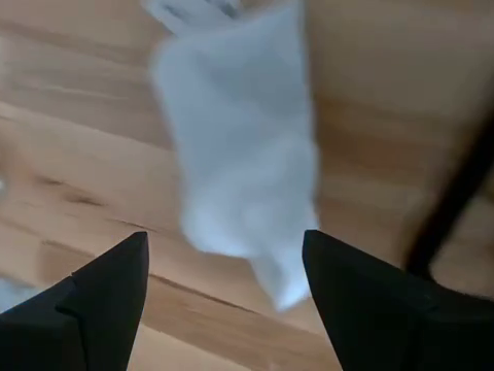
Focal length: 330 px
1. How far do the arm's fingertips sit from the white cloth seen at (240, 145)?
89 mm
